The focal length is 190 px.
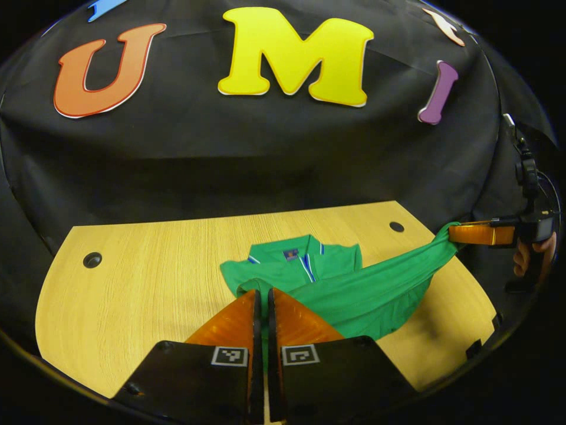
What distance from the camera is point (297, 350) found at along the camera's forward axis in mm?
64

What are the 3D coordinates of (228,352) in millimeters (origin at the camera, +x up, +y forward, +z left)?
(-71, 60, 22)

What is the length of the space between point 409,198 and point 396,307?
0.51 meters

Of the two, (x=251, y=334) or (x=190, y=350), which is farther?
(x=251, y=334)

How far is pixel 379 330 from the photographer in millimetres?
204

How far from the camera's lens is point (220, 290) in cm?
26.7

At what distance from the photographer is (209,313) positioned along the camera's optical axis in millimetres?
227

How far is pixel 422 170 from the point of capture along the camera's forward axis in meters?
0.51

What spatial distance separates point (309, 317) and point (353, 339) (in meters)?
0.04

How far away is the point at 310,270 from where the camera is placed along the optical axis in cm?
30.5

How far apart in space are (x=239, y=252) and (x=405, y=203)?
24.34 inches

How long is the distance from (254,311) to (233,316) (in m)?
0.01

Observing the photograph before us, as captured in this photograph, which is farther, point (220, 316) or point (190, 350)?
point (220, 316)

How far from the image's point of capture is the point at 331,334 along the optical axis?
0.08 meters

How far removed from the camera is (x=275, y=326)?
9.2 cm

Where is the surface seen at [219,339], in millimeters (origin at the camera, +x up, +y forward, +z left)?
(-77, 74, 32)
